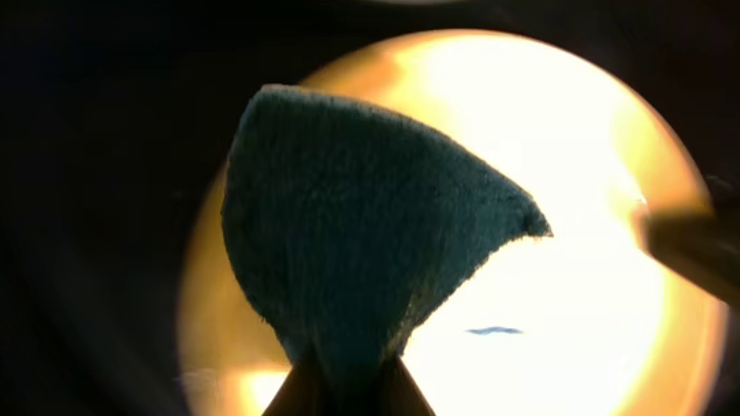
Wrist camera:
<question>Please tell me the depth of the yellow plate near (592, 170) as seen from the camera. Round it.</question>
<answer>~18 centimetres</answer>
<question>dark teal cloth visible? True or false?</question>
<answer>True</answer>
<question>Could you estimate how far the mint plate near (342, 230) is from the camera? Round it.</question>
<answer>No mint plate in view</answer>
